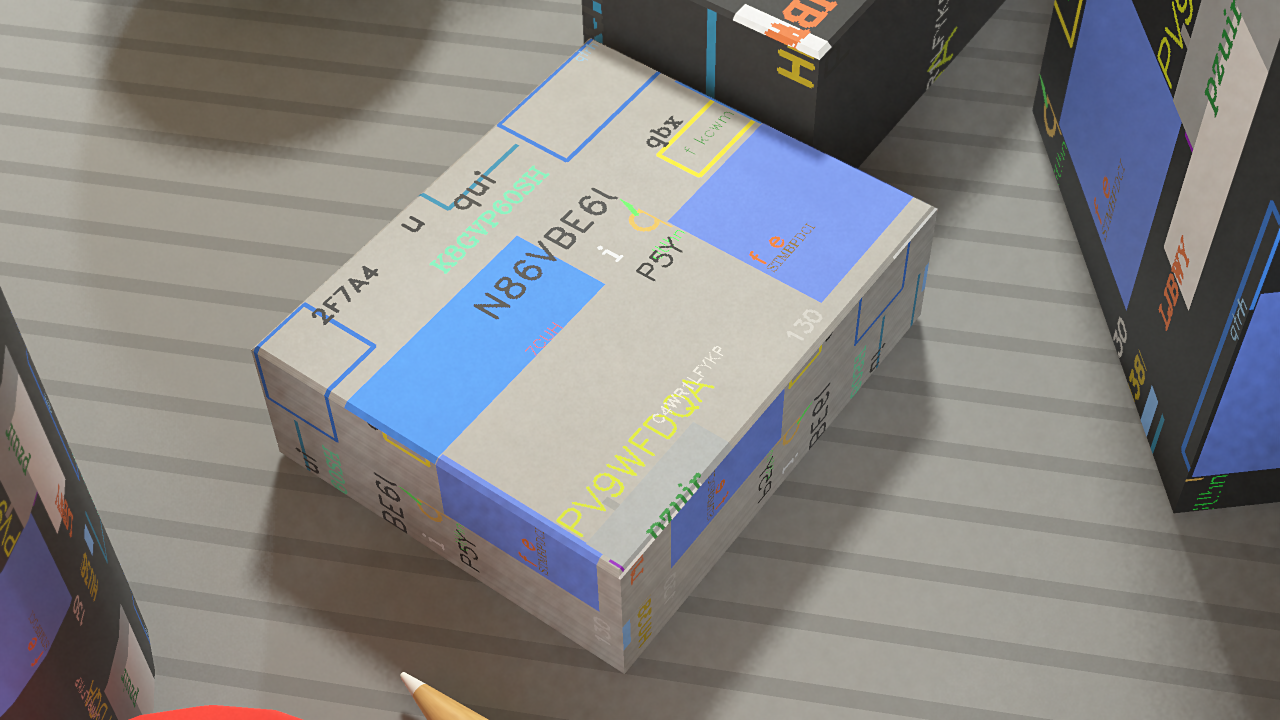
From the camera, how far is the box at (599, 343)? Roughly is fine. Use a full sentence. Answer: Seen from the camera, the box at (599, 343) lies at a depth of 28 centimeters.
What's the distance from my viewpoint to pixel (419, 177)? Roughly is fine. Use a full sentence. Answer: Measured from the camera, pixel (419, 177) is 34 centimeters away.
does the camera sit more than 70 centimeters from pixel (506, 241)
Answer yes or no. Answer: No.
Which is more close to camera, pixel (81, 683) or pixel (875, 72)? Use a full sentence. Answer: In the depth comparison of pixel (81, 683) and pixel (875, 72), the closer one is pixel (81, 683).
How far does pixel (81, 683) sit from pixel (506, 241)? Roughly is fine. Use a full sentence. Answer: Taking depth into account, pixel (506, 241) and pixel (81, 683) are 10 centimeters apart.
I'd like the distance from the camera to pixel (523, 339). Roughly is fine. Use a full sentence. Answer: From the viewpoint of this photo, pixel (523, 339) is 28 centimeters away.
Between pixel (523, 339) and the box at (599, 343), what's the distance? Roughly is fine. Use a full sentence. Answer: Taking depth into account, pixel (523, 339) and the box at (599, 343) are 1 centimeter apart.
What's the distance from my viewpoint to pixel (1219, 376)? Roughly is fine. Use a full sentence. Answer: Relative to the camera, pixel (1219, 376) sits at a depth of 27 centimeters.
